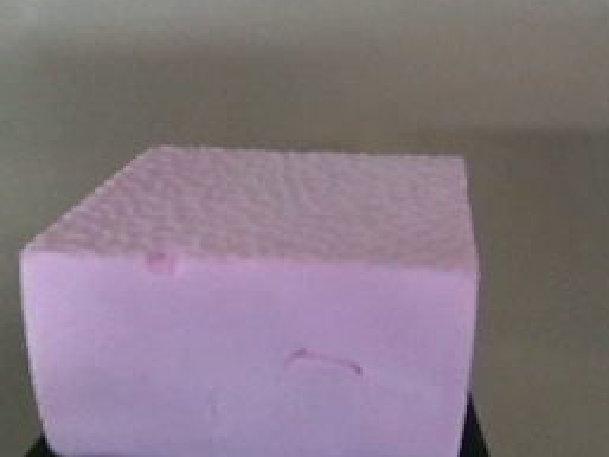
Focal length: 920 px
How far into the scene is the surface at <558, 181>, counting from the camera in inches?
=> 10.2
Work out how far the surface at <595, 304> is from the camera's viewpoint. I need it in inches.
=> 10.8
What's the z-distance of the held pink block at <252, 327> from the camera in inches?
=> 4.4
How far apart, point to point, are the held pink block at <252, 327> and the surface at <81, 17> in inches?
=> 7.0
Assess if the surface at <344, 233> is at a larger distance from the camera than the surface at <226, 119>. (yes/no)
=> no
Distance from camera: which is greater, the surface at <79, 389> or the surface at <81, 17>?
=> surface at <81, 17>
